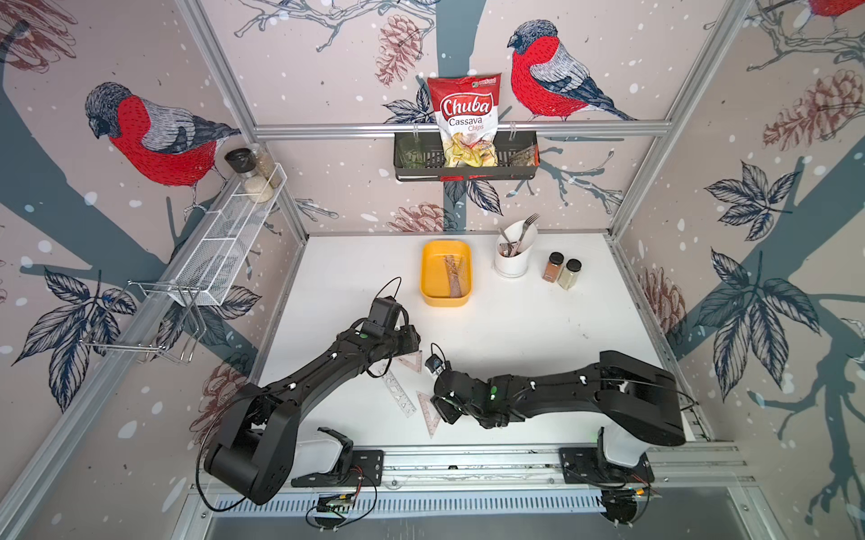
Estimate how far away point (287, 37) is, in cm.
79.0
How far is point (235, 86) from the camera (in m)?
0.85
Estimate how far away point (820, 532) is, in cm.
61.0
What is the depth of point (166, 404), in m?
0.67
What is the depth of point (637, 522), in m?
0.68
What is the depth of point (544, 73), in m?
0.87
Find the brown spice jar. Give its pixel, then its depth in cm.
(553, 266), 102.8 cm
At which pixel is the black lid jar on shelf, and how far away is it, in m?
(243, 160), 0.788 m
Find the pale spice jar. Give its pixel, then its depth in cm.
(567, 279), 102.7 cm
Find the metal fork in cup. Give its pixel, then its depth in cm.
(528, 221), 102.0 cm
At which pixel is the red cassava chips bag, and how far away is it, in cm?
(466, 107), 81.7 cm
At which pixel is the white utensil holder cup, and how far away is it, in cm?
(514, 245), 107.0 cm
